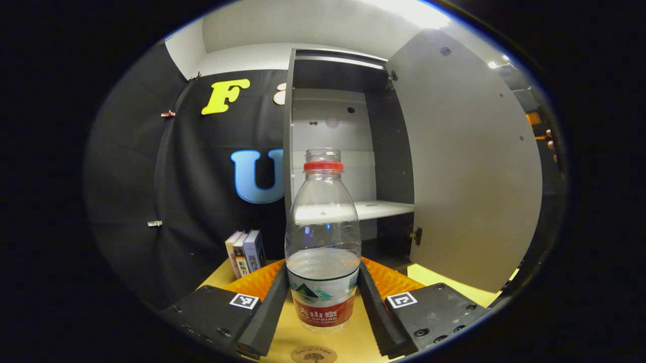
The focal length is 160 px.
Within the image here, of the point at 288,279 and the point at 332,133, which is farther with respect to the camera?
the point at 332,133

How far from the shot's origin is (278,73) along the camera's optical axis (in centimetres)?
83.4

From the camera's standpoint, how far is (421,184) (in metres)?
0.393

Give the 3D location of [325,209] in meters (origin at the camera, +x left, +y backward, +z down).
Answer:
(-0.002, -0.104, 0.020)

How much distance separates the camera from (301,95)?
651mm

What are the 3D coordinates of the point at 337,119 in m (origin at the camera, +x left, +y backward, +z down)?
(-0.069, -0.677, -0.328)

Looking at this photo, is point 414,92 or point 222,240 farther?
point 222,240

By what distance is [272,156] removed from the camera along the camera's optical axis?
769 mm

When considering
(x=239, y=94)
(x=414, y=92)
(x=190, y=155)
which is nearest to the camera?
(x=414, y=92)

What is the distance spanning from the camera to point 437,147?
31.8 cm

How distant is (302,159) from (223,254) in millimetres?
696

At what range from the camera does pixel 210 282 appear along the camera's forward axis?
0.401m

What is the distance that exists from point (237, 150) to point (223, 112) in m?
0.311

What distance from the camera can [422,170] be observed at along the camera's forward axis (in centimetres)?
38.5

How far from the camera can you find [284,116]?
340 mm

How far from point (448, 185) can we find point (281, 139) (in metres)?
0.758

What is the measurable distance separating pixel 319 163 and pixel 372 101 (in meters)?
0.715

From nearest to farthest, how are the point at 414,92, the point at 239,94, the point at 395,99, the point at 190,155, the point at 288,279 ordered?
the point at 288,279, the point at 414,92, the point at 395,99, the point at 190,155, the point at 239,94

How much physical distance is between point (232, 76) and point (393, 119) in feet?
3.531

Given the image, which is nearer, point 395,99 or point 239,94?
point 395,99

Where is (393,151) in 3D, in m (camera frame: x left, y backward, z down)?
(-0.255, -0.534, -0.130)

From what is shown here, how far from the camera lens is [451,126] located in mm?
262

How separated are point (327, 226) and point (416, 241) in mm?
426
